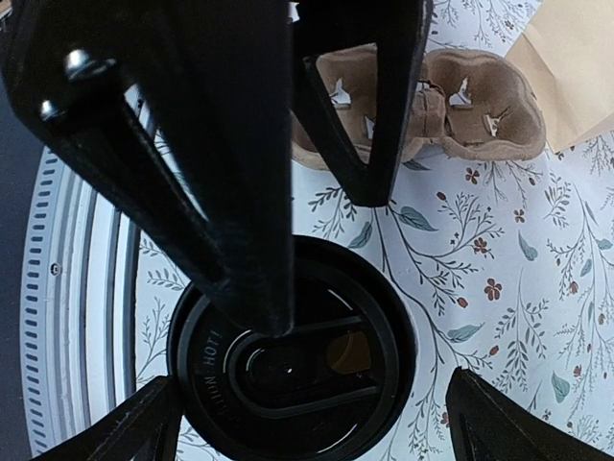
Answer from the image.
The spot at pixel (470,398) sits 3 in from the camera.
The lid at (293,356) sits 4 in from the camera.
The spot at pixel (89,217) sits 9 in from the camera.
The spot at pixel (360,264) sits 4 in from the camera.
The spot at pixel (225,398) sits 4 in from the camera.
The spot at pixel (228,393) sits 4 in from the camera.
